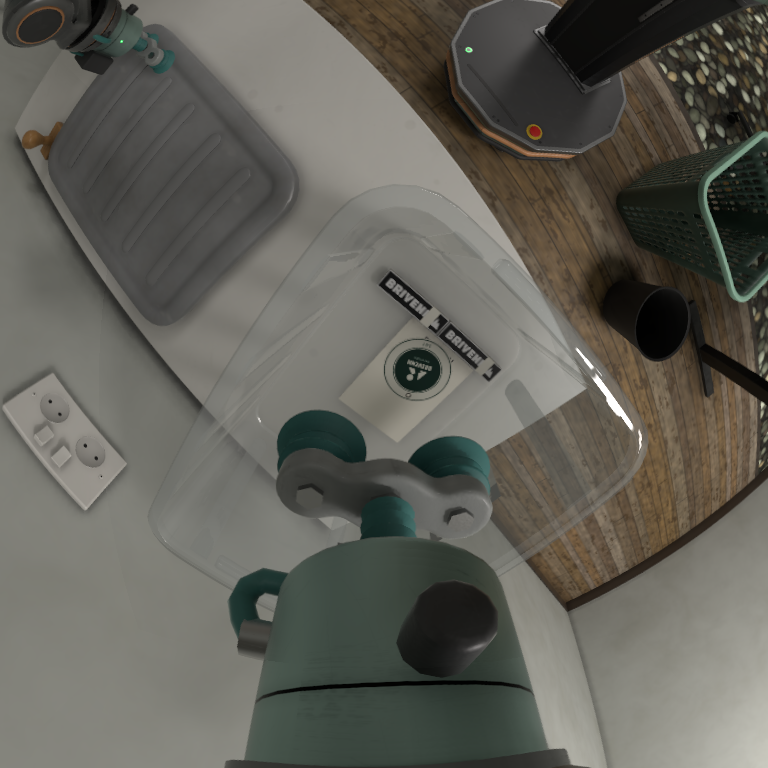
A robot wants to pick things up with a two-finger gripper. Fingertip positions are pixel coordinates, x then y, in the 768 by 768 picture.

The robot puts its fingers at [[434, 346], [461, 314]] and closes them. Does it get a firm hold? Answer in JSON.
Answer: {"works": true}

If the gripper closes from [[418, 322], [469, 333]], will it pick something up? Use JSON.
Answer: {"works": false, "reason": "finger_hits_object"}

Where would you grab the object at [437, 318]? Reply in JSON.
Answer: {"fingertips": [[429, 339], [455, 312]]}

